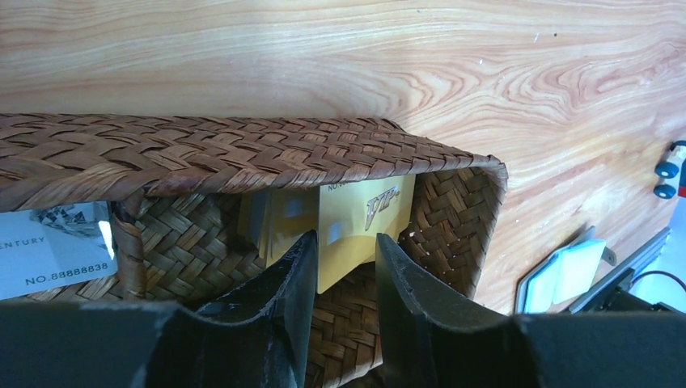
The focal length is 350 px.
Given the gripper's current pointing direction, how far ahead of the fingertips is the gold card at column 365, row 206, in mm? 21mm.
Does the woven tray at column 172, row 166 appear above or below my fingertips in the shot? Above.
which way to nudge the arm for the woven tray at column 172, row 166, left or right Left.
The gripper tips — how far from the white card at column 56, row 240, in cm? 10.9cm.
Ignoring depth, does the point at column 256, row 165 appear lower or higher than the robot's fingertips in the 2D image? Higher.
